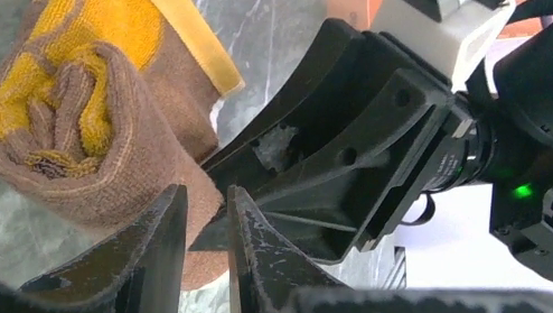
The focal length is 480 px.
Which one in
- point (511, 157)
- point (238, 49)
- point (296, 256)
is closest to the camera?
point (296, 256)

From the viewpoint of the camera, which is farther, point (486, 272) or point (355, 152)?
point (486, 272)

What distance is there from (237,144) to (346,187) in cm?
5.6

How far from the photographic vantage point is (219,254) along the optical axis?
0.23m

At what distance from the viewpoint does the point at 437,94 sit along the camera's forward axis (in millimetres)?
199

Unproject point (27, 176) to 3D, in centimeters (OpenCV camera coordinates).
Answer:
(-8.1, 0.7, 14.8)

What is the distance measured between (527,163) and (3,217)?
269 mm

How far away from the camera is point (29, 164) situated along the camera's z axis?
151 mm

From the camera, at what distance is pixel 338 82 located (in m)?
0.24

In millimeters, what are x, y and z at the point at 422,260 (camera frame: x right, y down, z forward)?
(244, 175, 854)

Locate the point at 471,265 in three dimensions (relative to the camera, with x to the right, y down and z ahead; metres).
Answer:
(0.310, 0.173, 0.818)

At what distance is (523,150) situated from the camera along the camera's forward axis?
0.28 metres

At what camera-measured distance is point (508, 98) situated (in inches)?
10.18

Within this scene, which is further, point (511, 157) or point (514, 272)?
point (514, 272)

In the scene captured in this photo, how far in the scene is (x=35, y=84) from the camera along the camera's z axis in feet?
0.54

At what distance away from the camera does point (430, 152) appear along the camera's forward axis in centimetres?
22.1

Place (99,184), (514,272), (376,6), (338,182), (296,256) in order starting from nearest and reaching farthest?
(296,256) → (99,184) → (338,182) → (376,6) → (514,272)

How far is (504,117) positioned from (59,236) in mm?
230

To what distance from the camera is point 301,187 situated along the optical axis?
0.21 m

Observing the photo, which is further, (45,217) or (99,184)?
(45,217)

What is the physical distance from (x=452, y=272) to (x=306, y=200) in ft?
2.26

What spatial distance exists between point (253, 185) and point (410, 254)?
679 mm
